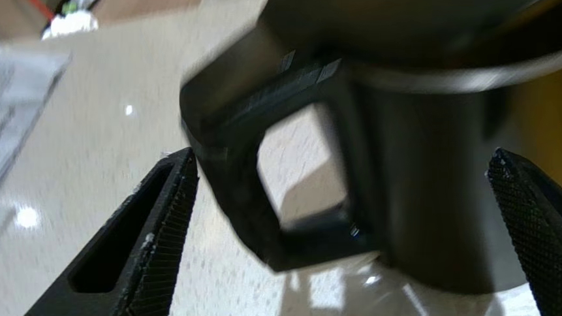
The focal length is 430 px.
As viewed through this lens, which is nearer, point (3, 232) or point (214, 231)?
point (214, 231)

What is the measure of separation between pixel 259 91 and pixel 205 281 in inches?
8.74

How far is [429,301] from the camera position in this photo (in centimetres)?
25.2

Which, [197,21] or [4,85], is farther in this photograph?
[4,85]

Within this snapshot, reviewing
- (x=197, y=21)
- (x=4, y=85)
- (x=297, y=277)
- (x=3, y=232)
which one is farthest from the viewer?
(x=4, y=85)

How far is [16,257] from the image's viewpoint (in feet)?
1.322

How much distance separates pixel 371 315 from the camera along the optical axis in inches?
10.17

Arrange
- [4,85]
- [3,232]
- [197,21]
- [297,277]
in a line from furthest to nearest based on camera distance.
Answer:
1. [4,85]
2. [197,21]
3. [3,232]
4. [297,277]

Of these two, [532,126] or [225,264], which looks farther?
[225,264]

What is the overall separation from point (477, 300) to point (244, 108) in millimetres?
197

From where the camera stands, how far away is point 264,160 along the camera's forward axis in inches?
14.23

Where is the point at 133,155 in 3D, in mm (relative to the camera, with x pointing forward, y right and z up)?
(422, -143, 2)

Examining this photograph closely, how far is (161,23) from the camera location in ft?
1.722

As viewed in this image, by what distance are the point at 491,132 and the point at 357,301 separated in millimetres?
172

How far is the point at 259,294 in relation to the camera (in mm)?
295

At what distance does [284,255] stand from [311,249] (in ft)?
0.043

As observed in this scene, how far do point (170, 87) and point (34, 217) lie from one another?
0.185 m

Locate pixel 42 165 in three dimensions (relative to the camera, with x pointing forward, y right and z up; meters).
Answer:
(0.471, -0.257, -0.009)

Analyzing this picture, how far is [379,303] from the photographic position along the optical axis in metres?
0.261

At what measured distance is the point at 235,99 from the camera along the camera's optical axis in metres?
0.135

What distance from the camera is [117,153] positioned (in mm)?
433

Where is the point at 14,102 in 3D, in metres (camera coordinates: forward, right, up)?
(0.561, -0.339, 0.070)

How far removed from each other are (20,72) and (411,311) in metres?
0.587
